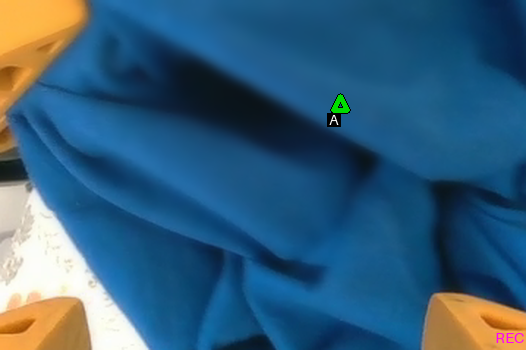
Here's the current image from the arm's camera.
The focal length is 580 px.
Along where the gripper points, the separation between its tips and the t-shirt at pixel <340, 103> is eight centimetres.
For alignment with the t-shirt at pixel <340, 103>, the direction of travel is right.
